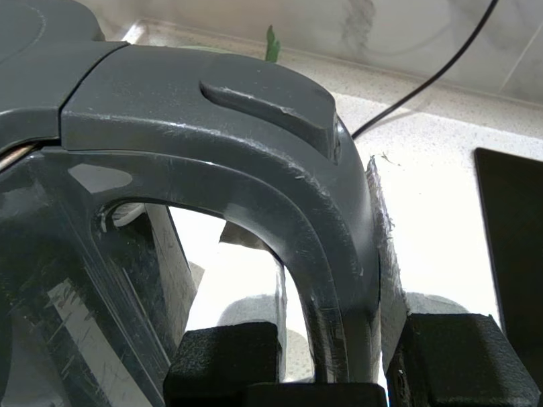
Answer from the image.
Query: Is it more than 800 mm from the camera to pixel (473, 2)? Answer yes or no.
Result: no
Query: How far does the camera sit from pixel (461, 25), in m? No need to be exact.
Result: 0.53 m
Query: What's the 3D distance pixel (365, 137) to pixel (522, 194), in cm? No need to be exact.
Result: 21 cm
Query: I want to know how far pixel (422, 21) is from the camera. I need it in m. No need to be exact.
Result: 0.54 m
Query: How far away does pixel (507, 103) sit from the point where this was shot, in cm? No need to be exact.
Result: 60 cm
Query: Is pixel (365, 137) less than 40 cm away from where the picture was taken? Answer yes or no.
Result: no
